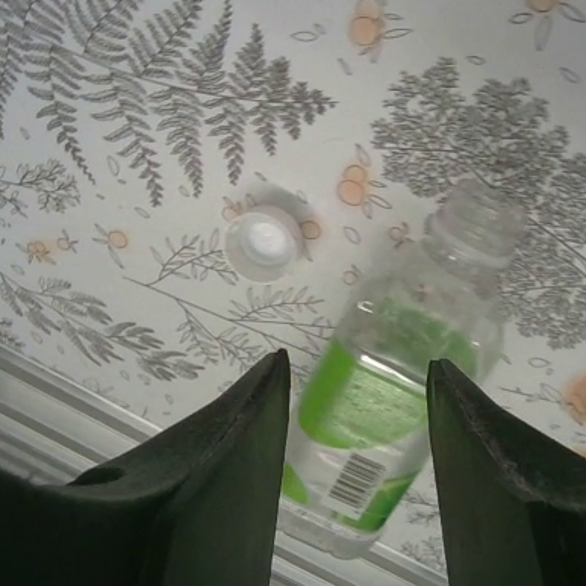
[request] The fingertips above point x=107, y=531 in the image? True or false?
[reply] True
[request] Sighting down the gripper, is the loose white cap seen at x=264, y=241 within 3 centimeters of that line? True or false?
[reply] False
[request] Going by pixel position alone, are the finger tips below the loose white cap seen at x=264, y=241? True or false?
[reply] True
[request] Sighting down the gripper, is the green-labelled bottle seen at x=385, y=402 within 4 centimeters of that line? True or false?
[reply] False
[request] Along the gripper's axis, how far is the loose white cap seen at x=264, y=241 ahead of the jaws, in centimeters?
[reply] ~9.2 centimeters
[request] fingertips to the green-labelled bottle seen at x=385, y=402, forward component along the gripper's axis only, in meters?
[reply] ~0.024 meters
